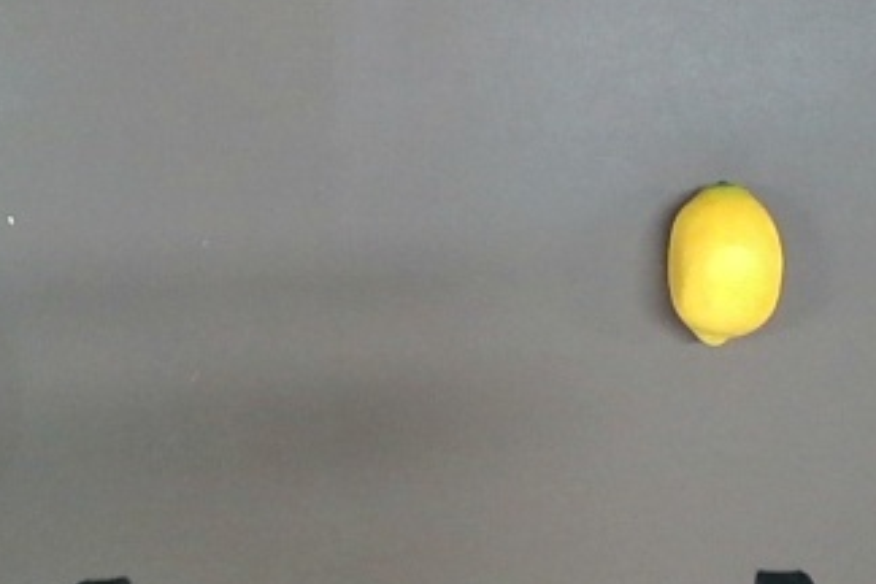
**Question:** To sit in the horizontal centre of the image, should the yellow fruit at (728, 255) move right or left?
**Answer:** Left

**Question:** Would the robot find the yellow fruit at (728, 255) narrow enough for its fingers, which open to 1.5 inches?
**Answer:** No

